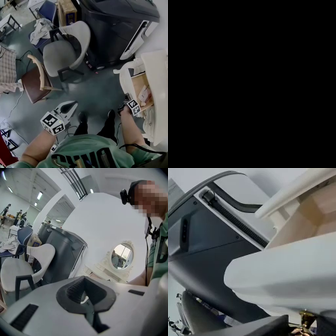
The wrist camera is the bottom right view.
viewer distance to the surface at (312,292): 8.0 cm
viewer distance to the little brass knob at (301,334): 8.6 cm
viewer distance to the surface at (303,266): 8.2 cm
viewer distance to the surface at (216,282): 49.7 cm
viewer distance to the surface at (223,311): 54.4 cm
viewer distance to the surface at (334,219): 22.7 cm
